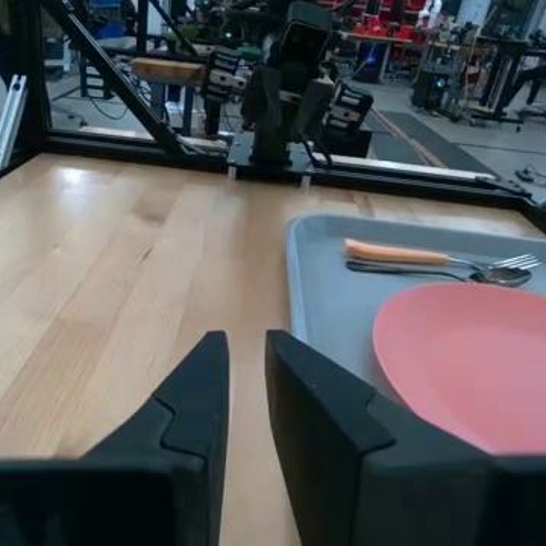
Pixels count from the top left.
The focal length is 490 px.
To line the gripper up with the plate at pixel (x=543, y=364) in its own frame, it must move 13.5 centimetres down.
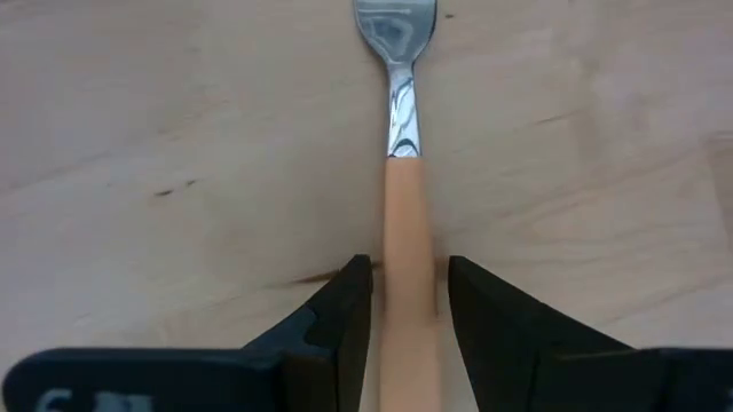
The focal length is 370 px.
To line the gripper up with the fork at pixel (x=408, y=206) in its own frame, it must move 2.1 centimetres up.
